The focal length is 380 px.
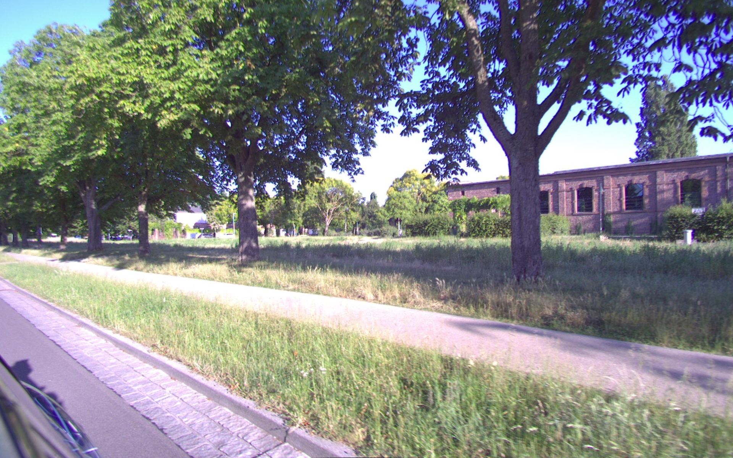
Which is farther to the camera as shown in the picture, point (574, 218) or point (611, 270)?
point (574, 218)

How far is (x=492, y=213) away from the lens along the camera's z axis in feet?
104

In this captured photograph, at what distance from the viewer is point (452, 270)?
308 inches

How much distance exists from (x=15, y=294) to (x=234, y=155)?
7.69 m

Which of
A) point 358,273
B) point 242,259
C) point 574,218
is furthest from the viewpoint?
point 574,218

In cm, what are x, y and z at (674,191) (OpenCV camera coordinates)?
(2888, -321, 3512)

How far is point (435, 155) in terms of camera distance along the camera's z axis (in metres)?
10.3

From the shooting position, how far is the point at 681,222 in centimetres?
2385

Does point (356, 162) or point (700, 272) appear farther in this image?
point (356, 162)

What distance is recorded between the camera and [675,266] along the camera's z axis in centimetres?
753

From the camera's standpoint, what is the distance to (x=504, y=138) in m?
7.40

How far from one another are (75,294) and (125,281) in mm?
1242

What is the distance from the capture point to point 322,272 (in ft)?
28.5

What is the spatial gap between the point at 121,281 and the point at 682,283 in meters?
10.2

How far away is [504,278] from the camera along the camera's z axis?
21.3 feet

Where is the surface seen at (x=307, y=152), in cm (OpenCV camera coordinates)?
(-234, -325, 1682)

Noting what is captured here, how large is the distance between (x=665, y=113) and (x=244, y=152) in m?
12.0

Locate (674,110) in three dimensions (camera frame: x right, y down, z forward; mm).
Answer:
(6627, -2414, 8061)

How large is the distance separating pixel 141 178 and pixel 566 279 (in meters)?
20.2

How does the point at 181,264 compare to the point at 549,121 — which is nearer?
the point at 549,121

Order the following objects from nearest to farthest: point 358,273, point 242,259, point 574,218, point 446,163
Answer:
1. point 358,273
2. point 446,163
3. point 242,259
4. point 574,218

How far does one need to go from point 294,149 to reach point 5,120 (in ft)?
73.2

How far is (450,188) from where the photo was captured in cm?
5028
